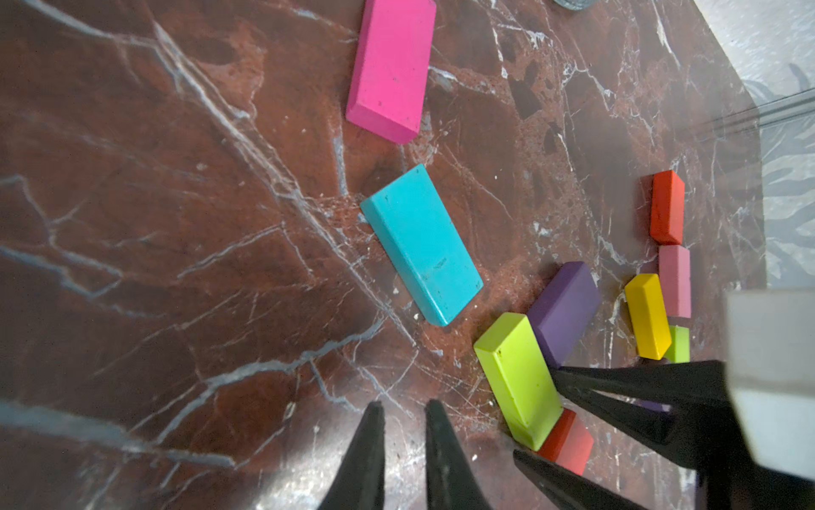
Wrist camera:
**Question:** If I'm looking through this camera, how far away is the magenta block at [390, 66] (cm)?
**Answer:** 12 cm

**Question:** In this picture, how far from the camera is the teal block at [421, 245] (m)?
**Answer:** 0.12 m

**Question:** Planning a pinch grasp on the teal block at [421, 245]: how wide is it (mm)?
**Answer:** 31 mm

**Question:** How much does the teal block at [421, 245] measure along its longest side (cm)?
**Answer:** 6 cm

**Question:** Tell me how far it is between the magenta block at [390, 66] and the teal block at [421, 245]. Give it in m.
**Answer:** 0.07 m

